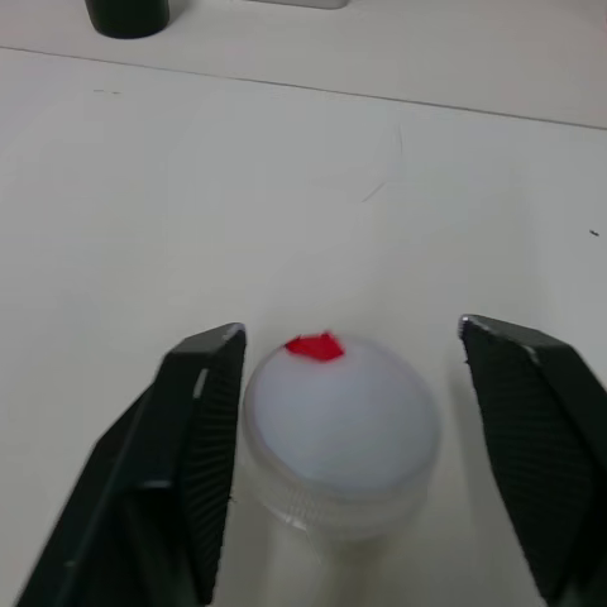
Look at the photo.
(1) Could a parallel gripper set to 2 cm close around the cap? Reply YES or NO.
Solution: NO
